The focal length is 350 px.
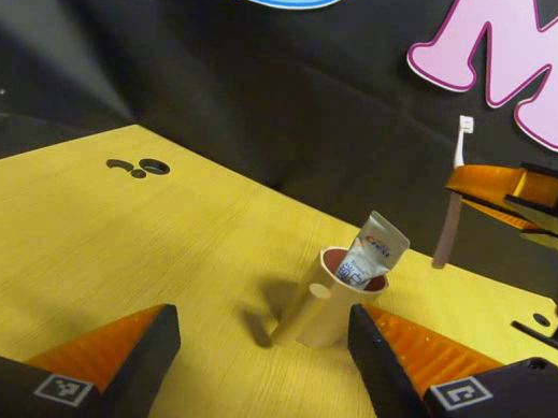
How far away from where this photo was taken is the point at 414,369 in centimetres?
9.6

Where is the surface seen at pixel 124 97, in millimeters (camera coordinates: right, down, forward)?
(-296, -233, 573)

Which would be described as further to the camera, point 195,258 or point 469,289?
point 469,289

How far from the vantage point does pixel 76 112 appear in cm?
55.8

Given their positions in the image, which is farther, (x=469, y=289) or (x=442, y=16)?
(x=469, y=289)

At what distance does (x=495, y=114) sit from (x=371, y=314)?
48.5 cm

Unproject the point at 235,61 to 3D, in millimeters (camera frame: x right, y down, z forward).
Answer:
(-68, -264, 497)

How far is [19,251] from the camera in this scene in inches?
10.17

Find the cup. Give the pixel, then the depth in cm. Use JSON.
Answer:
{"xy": [329, 299], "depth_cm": 25.5}

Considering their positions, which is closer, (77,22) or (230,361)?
(230,361)

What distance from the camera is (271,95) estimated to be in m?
0.521

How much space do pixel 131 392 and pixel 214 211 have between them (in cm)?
39.8

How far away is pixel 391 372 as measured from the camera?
96 mm

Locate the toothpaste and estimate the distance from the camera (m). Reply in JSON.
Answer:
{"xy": [372, 250], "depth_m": 0.295}

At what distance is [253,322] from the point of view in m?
0.320

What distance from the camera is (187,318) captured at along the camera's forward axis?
11.55 inches

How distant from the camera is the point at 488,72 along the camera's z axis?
0.416 metres

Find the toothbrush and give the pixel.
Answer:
(448,235)

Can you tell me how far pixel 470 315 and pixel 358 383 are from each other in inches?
10.70

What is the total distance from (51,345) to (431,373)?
0.823ft

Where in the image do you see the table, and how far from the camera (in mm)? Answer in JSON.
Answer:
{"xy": [12, 259], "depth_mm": 246}
